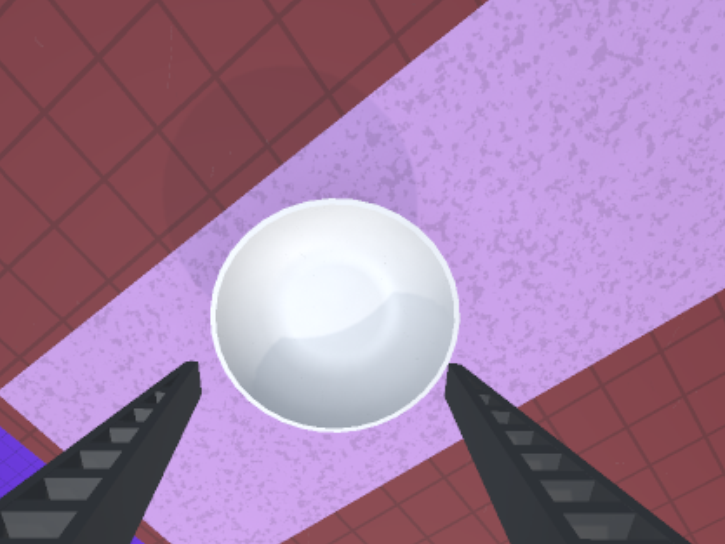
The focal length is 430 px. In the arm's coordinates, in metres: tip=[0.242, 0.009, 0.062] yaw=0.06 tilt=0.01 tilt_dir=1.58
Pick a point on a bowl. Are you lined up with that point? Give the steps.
Bowl: at (334, 315)
Going straight down, the gripper lands at: (324, 290)
Gap right in the image ≈ 0.006 m
Gap up in the image ≈ -0.015 m
Image right, in the arm's axes = (cos(yaw), sin(yaw)) = (cos(0.06), sin(0.06)) = (0.998, 0.060)
Image up, in the arm's axes = (-sin(yaw), cos(yaw)) = (-0.060, 0.998)
Move = gap right × image right + gap up × image up = 0.006 × (0.998, 0.060) + (-0.015) × (-0.060, 0.998) = (0.007, -0.015) m
Target = tip + move = (0.242, 0.009) + (0.007, -0.015) = (0.249, -0.006) m
Distance to move = √(0.007² + (-0.015)²) = 0.017 m
Lined up (within 0.02 m)? 0.017 < 0.02, so yes
